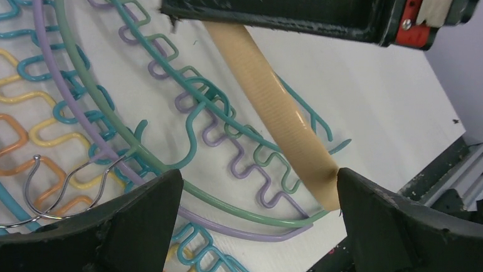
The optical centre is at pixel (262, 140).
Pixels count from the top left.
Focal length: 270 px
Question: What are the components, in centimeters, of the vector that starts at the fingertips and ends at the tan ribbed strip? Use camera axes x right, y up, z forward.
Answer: (2.6, 0.9, -1.3)

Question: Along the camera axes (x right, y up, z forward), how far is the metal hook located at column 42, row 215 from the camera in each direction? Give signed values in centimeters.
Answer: (-17.5, -5.9, 21.3)

